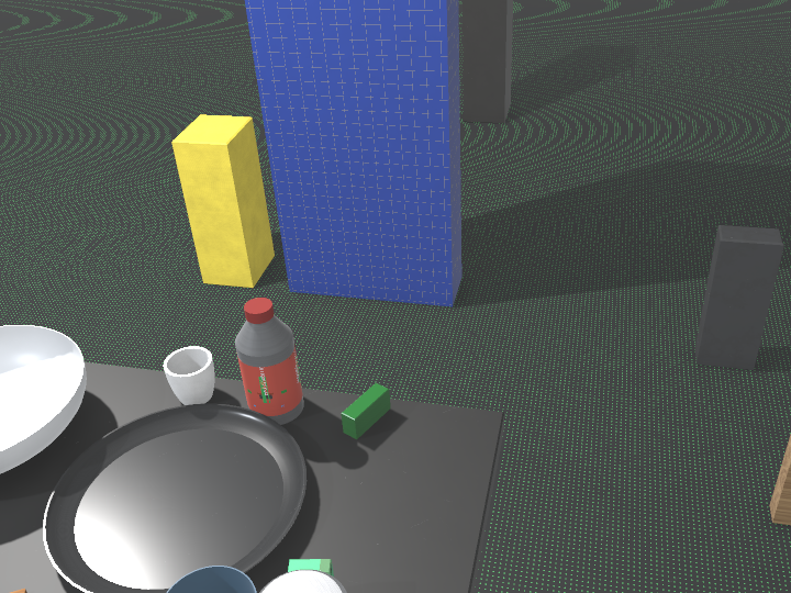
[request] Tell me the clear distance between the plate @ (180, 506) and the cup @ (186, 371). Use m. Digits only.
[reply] 0.013
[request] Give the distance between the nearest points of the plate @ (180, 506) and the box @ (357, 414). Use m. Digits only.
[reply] 0.056
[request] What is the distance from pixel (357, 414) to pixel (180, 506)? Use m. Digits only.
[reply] 0.204
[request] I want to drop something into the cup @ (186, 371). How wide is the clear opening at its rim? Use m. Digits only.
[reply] 0.047
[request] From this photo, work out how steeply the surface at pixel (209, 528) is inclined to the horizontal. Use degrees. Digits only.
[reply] 0
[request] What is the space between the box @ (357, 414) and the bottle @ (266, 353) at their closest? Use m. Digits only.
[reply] 0.061
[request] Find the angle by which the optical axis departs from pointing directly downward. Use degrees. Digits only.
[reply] 55
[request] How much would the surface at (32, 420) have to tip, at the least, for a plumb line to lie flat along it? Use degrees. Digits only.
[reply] 90
